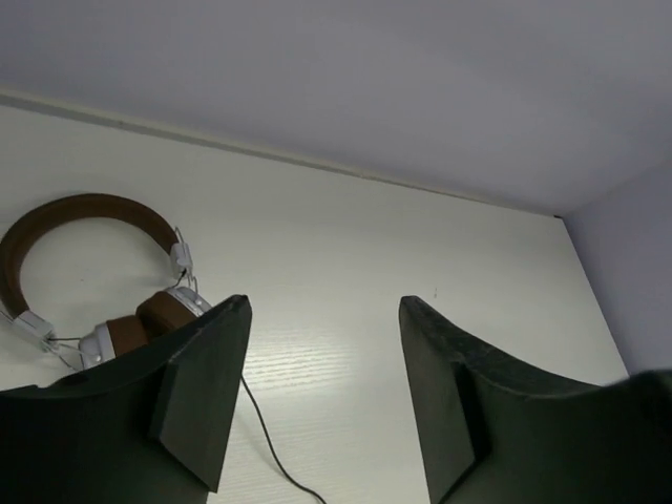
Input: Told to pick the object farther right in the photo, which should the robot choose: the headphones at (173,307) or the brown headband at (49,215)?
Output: The headphones.
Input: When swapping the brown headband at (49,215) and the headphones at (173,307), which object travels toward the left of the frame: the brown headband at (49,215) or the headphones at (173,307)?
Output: The headphones.
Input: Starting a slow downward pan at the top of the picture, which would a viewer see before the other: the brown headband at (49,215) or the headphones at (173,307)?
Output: The brown headband.
